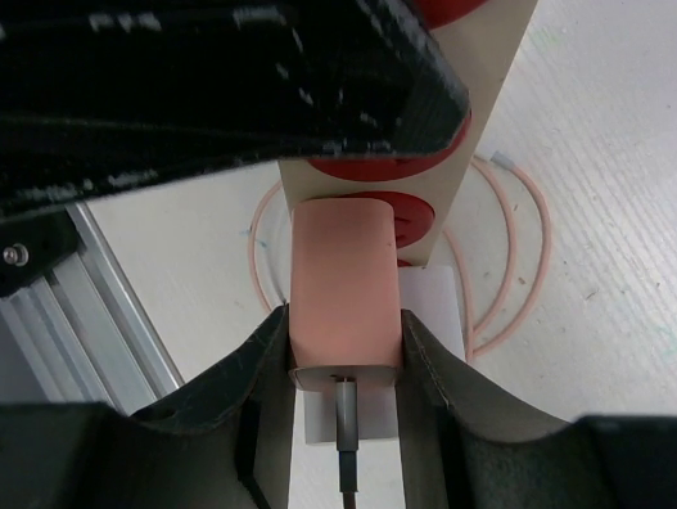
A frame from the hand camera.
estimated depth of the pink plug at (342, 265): 12.6 cm.
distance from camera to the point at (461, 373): 9.4 cm.
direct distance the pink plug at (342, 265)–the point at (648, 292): 15.6 cm.
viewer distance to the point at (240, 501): 6.7 cm.
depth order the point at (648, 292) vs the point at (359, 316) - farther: The point at (648, 292).
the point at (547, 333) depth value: 22.5 cm.
